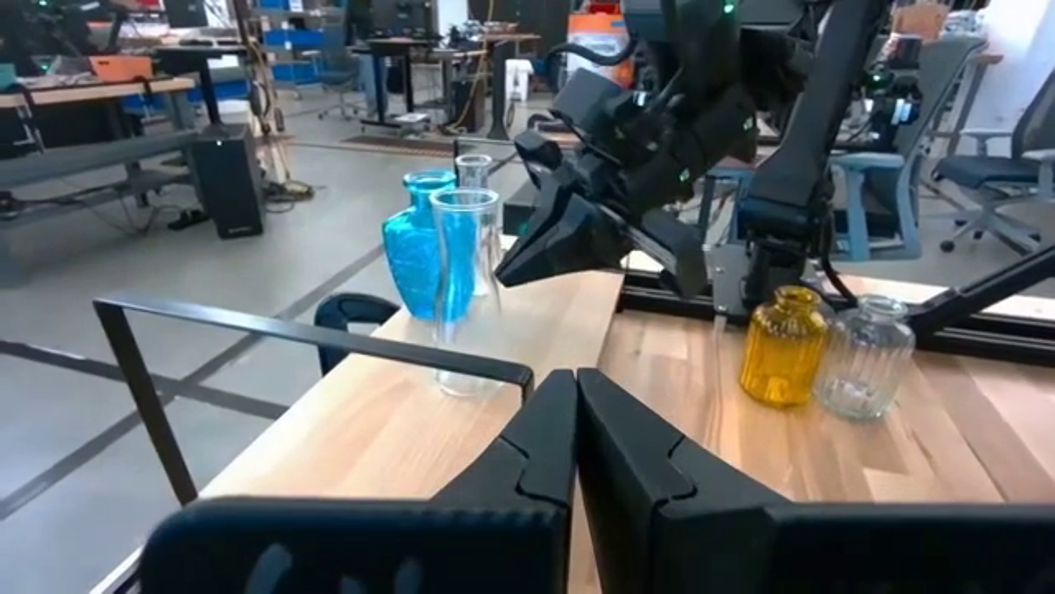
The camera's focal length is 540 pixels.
Along its longest axis, how long is the yellow vase in m? Round it.
Answer:
0.10 m
